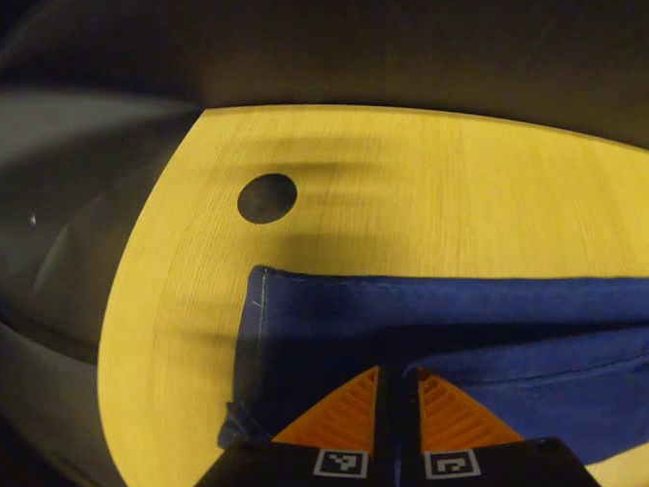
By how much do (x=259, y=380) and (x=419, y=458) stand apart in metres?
0.153

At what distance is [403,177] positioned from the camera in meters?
0.274

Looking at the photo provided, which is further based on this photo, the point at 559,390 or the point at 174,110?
the point at 174,110

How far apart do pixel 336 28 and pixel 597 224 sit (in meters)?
0.304

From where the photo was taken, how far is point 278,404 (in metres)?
0.183

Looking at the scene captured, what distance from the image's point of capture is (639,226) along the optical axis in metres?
0.197

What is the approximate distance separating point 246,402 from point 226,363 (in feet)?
0.137

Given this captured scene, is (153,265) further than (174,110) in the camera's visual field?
No

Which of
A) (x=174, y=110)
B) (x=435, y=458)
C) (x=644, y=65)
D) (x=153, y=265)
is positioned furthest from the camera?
(x=174, y=110)

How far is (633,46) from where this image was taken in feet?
0.301

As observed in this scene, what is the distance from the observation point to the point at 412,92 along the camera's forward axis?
0.271 meters

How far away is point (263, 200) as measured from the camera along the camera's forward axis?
28.6 centimetres

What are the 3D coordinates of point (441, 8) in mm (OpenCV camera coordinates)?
(63, -177, 141)

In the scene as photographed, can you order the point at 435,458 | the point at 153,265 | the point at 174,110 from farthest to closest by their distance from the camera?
the point at 174,110 > the point at 153,265 > the point at 435,458

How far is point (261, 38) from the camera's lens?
210 mm

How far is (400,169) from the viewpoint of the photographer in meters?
0.279

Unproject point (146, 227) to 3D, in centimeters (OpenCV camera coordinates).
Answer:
(-19.5, -1.5, 29.7)

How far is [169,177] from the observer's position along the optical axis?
327 millimetres

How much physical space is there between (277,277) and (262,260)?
28 mm

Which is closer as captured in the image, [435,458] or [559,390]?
[435,458]

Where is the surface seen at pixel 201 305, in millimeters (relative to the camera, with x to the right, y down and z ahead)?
(-106, 58, 246)

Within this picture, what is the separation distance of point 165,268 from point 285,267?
0.122 m

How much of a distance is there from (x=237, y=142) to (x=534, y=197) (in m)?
0.319
